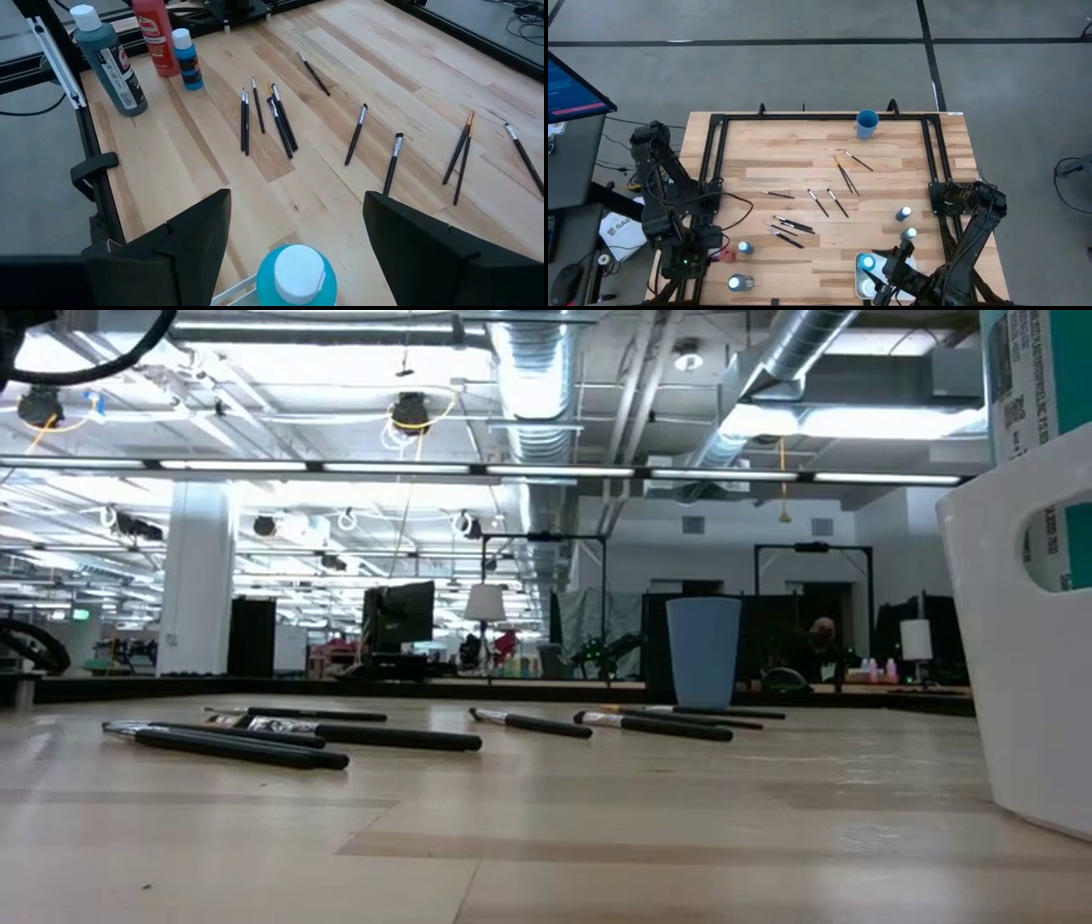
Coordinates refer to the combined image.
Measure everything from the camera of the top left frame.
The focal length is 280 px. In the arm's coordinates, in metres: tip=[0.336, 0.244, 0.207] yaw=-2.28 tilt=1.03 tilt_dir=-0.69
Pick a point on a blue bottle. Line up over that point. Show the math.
Blue bottle: at (297, 272)
Where the gripper would land: (295, 250)
Error right in the image ≈ 0.001 m
Error up in the image ≈ -0.011 m
Image right, in the arm's axes = (cos(yaw), sin(yaw)) = (cos(-2.28), sin(-2.28)) = (-0.651, -0.759)
Image up, in the arm's axes = (-sin(yaw), cos(yaw)) = (0.759, -0.651)
Move = error right × image right + error up × image up = 0.001 × (-0.651, -0.759) + (-0.011) × (0.759, -0.651) = (-0.009, 0.006) m
Goal = tip + move = (0.336, 0.244) + (-0.009, 0.006) = (0.327, 0.250) m
Length of the move = √((-0.009)² + 0.006²) = 0.011 m
Lined up to begin with (within 0.02 m)? 0.011 < 0.02, so yes
